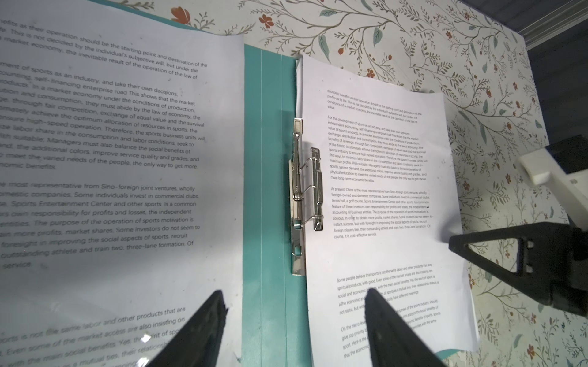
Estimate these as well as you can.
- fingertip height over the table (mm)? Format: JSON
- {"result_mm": 86}
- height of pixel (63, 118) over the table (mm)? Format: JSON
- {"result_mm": 0}
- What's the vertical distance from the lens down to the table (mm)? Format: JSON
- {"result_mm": 180}
